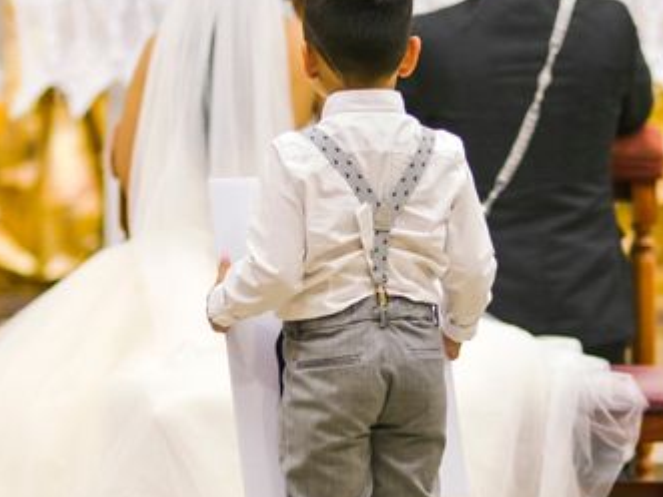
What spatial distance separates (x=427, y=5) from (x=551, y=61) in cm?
348

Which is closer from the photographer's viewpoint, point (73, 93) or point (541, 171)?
point (541, 171)

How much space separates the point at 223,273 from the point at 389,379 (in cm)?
45

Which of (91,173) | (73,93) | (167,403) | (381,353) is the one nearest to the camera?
(381,353)

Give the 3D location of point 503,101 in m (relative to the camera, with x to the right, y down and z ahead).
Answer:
(0.40, -0.34, 8.45)

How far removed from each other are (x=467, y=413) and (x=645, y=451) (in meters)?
1.28

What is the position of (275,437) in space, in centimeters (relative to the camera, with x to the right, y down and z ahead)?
(-10, 35, 676)

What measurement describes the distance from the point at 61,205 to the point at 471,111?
242 inches

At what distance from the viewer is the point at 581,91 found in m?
8.50

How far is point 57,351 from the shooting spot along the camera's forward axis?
28.3 feet

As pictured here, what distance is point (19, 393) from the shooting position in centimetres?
846

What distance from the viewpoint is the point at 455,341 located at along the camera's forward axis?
6.75m

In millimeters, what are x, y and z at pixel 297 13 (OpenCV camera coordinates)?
(-82, -567, 8749)

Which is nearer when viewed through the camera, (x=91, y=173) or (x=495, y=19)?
(x=495, y=19)

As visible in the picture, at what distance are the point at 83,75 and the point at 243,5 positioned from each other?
3319 millimetres

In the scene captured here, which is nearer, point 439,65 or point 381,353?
point 381,353

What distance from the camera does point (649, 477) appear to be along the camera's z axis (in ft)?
30.8

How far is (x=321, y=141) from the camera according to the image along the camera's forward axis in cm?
642

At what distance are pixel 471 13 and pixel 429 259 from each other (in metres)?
2.02

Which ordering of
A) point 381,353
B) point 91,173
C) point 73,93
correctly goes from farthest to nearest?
1. point 91,173
2. point 73,93
3. point 381,353

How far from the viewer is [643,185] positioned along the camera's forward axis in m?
9.07

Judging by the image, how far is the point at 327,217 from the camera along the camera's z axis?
20.9ft

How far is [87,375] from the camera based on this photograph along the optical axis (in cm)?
844
